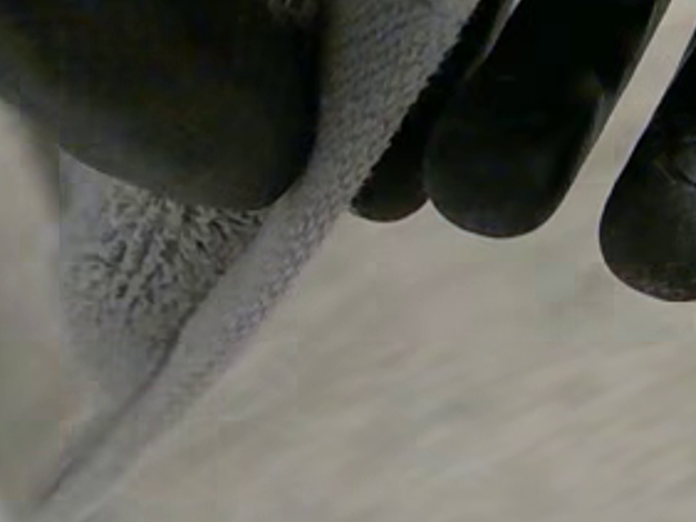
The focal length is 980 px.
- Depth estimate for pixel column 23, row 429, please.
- 0.644 m
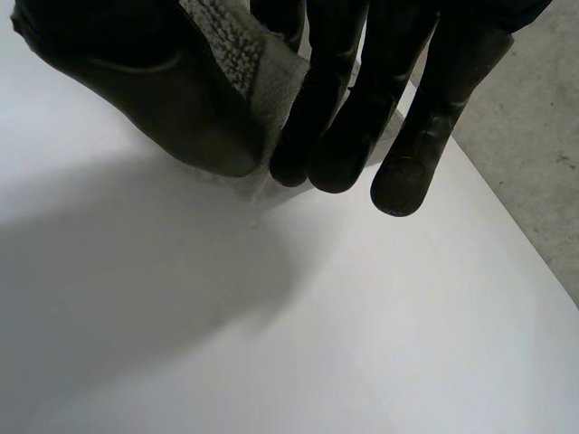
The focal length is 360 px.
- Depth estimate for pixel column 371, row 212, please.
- 0.275 m
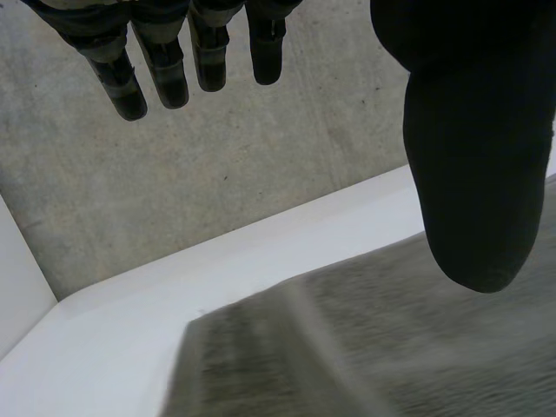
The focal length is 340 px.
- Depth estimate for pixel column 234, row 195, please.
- 0.688 m
